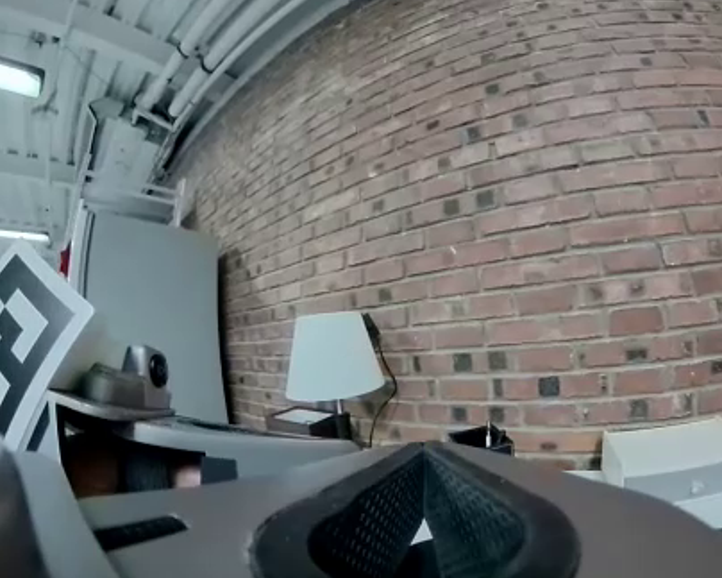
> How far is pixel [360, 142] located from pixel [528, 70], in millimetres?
They're about 502 mm apart.
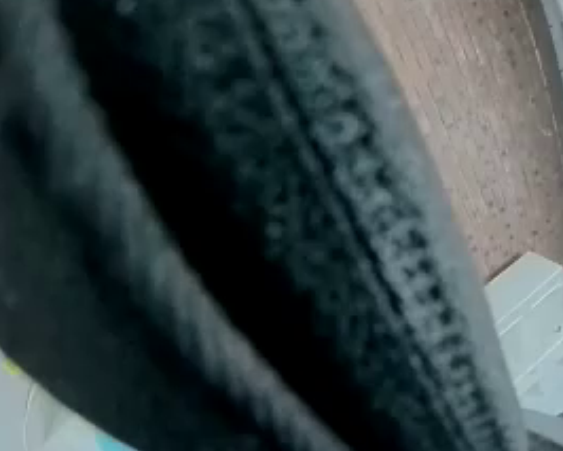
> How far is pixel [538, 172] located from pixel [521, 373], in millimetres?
They're about 1096 mm apart.
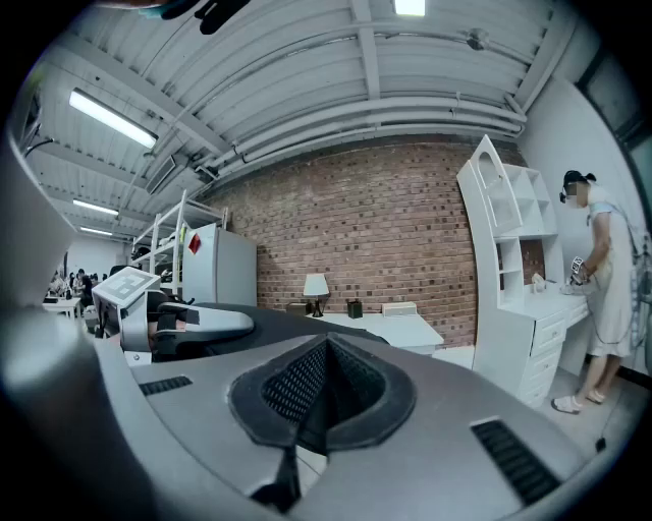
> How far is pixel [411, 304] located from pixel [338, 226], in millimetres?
They're about 921 mm apart.
